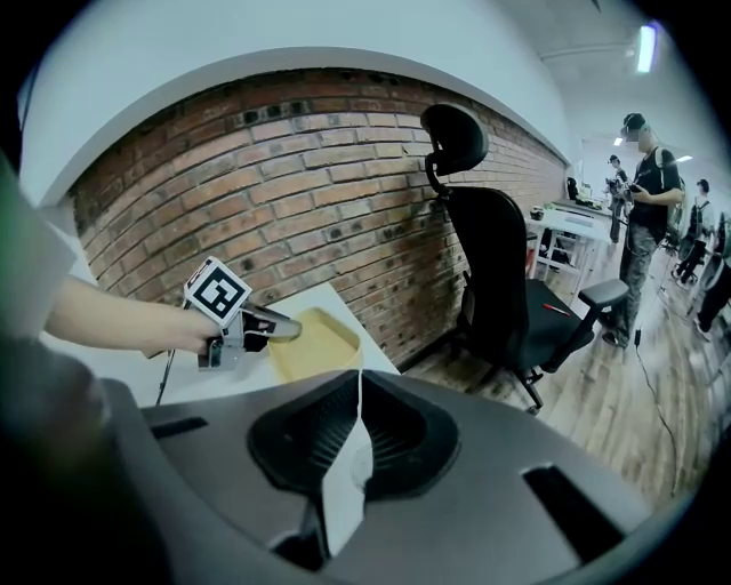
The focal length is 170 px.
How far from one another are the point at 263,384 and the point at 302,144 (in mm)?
615

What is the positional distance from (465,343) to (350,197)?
112.1 centimetres

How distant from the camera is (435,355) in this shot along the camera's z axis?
1079mm

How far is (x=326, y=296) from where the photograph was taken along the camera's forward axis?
1.669ft

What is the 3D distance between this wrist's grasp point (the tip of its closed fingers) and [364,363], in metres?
0.189

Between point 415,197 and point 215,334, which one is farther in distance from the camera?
point 415,197

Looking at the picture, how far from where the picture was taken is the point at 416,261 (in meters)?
0.738

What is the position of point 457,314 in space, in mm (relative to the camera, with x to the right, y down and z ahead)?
(639, 171, 1083)

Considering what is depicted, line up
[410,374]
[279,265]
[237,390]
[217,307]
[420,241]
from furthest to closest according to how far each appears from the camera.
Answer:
1. [410,374]
2. [420,241]
3. [279,265]
4. [237,390]
5. [217,307]

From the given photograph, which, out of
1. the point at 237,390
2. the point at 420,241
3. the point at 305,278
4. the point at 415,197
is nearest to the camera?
the point at 237,390

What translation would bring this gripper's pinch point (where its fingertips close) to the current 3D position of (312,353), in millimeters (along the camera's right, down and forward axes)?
(-79, 55, 168)

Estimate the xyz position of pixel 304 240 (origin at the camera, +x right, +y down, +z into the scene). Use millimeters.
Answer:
(-184, -153, 512)

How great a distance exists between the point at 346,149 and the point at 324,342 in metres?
0.561

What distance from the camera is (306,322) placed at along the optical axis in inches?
12.75

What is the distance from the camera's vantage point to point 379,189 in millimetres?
551

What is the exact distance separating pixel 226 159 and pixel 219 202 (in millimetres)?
124

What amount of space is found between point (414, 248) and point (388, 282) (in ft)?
0.598

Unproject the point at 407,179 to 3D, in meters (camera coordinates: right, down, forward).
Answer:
(0.166, -0.416, 0.580)

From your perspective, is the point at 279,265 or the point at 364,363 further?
the point at 279,265

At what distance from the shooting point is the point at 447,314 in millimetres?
1017

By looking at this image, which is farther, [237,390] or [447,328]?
[447,328]

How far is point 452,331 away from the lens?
1128 millimetres

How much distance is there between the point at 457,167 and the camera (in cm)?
33.6

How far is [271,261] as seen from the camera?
0.489 metres

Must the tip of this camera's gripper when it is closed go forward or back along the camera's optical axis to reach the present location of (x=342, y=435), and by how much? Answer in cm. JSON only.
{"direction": "back", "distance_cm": 1.9}

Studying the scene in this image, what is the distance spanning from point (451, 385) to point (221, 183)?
1366 millimetres

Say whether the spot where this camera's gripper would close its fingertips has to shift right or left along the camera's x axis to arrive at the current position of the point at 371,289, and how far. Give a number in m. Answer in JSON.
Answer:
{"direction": "right", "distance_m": 0.040}
